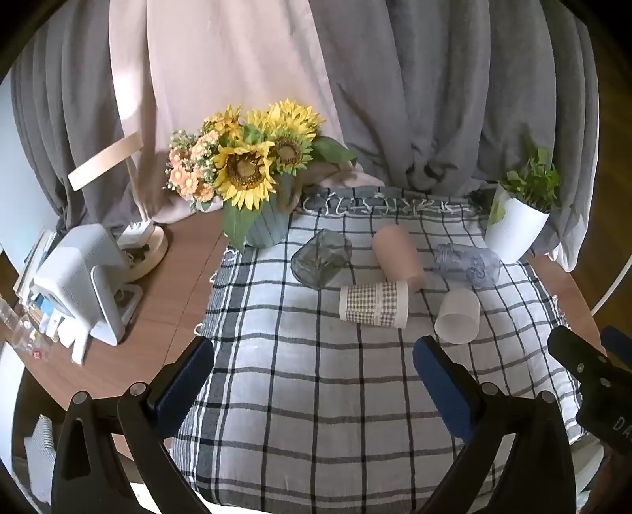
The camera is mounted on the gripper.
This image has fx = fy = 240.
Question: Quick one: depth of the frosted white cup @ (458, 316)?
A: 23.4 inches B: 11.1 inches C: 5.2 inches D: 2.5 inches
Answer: B

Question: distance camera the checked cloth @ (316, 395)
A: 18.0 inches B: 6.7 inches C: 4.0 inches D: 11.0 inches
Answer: D

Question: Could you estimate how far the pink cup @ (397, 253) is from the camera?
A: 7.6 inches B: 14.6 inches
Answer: B

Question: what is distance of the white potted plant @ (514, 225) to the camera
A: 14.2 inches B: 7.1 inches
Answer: A

